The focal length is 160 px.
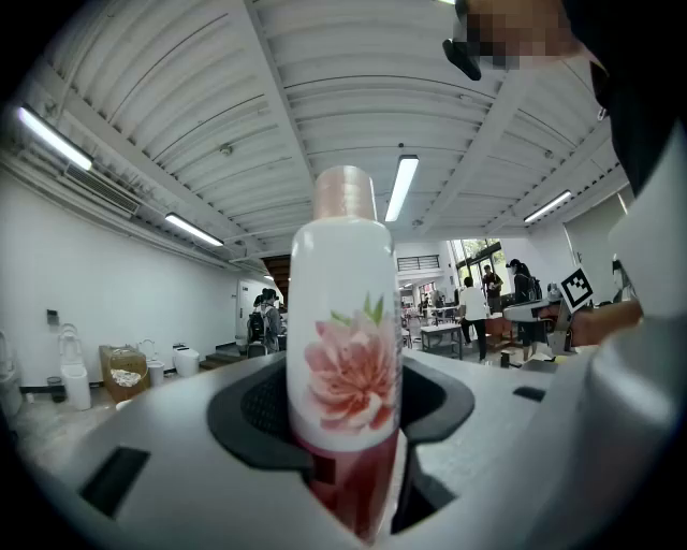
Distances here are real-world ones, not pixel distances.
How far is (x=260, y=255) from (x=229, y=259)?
1.110 metres

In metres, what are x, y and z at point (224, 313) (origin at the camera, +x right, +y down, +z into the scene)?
(-3.364, 1.185, 3.971)

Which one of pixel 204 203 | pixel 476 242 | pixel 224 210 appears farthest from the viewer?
pixel 476 242

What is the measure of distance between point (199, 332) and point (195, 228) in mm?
2657

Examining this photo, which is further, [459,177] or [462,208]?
[462,208]

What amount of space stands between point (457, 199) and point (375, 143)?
1965 mm

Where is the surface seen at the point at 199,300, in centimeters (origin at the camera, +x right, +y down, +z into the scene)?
(-346.8, 69.0, 313.8)

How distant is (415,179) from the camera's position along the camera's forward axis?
202.0cm

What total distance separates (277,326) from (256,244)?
1.995 metres

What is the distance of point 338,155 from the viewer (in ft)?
5.226

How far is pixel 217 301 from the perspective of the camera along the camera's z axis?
373.9cm

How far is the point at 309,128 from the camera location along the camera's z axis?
1.231m

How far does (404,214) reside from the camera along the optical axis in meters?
2.922

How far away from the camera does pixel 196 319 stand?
299.5 cm

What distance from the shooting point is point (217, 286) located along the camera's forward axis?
3.797m

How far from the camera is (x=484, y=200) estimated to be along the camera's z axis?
92.95 inches

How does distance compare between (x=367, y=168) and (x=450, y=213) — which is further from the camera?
(x=450, y=213)

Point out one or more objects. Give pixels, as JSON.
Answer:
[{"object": "bottle", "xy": [344, 356]}]
